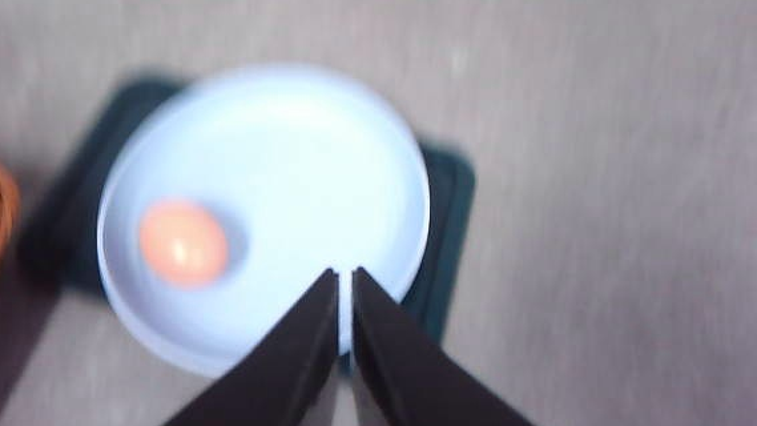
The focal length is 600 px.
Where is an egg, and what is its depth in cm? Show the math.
Pixel: (181, 238)
Edges: (140, 243), (226, 243)
Size in the image = 226 - 140 = 86 px
True size: about 4.8 cm
Distance = focal length * true size / size in the image = 600 * 4.8 / 86 = 33.5 cm
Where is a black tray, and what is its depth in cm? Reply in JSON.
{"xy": [57, 248], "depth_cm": 38.1}
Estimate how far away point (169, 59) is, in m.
0.478
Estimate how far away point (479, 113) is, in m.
0.443
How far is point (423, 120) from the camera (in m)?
0.441
